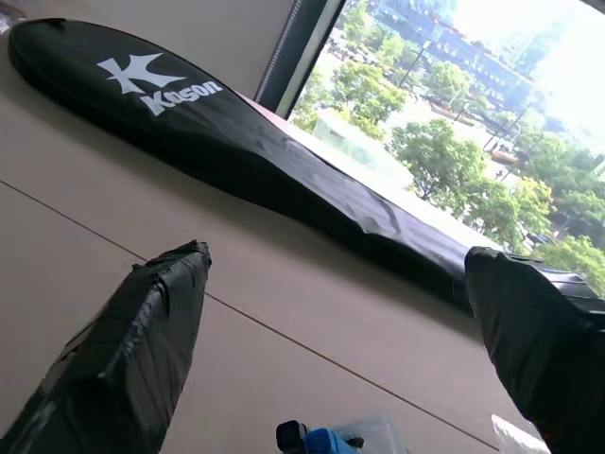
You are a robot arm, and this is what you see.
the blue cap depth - 14.8 cm
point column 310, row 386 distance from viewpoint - 25.4 cm
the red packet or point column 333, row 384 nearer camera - red packet not visible
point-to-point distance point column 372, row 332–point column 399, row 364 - 3.3 cm
